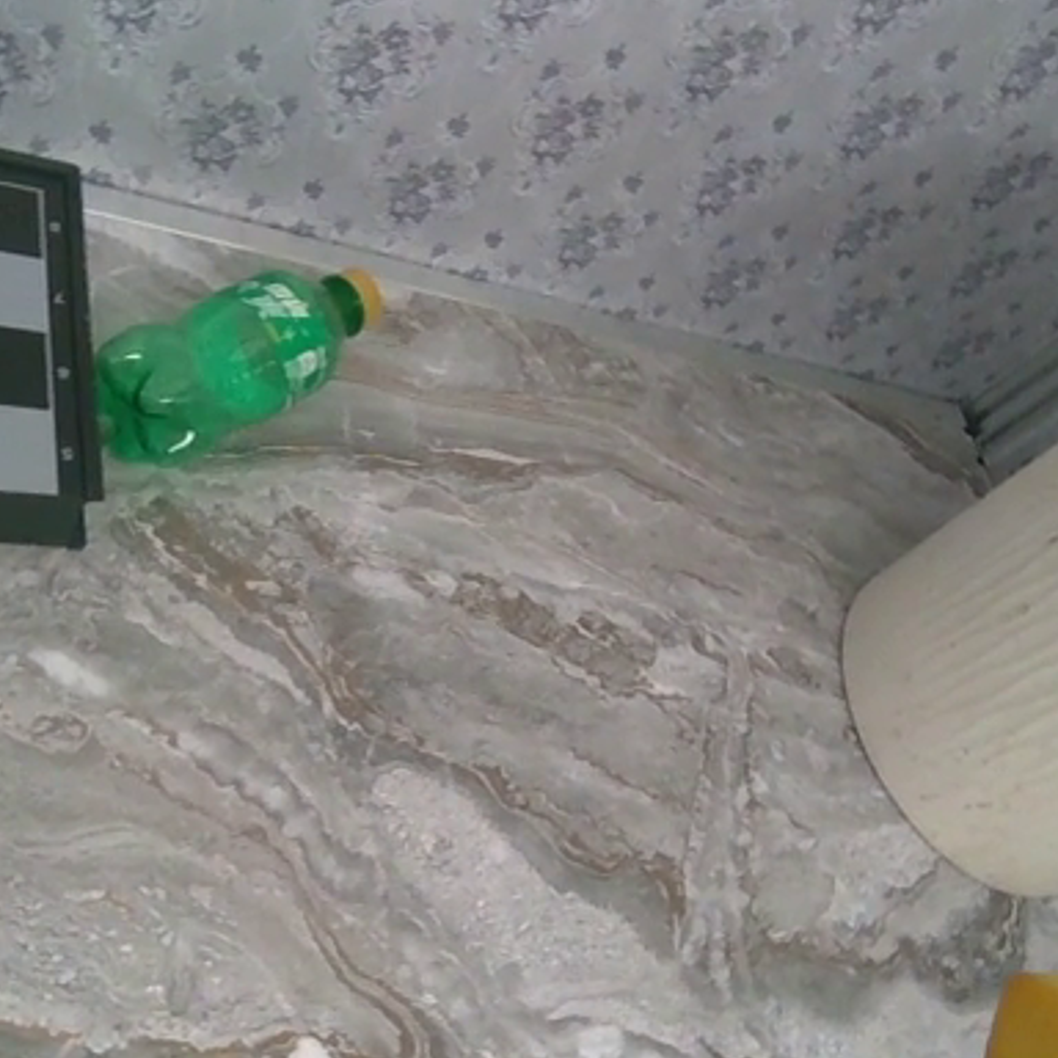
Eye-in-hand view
Question: How wide is the green bottle from the gripper's point of view?
a: 57 mm
b: 35 mm
Answer: a

